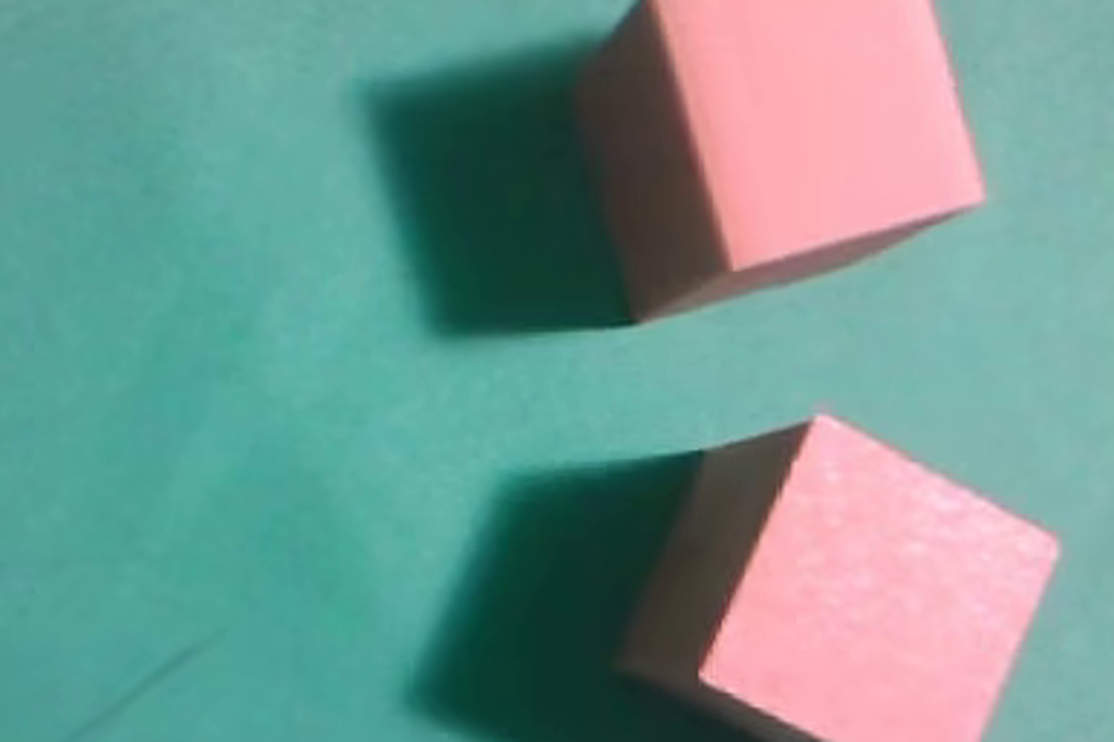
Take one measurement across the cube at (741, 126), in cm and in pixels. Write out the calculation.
Actual size ≈ 4.0 cm
Endpoints: (595, 167), (951, 68)
Apparent size = sqrt((951 - 595)^2 + (167 - 68)^2) = 370 px
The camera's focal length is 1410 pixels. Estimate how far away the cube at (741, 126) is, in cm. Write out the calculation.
Depth = focal length * actual size / apparent size = 1410 * 4.0 / 370 = 15.2 cm
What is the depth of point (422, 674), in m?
0.167
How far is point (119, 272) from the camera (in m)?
0.162
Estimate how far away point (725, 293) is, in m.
0.167
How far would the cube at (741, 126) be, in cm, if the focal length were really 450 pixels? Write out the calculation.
Depth = focal length * actual size / apparent size = 450 * 4.0 / 370 = 4.9 cm
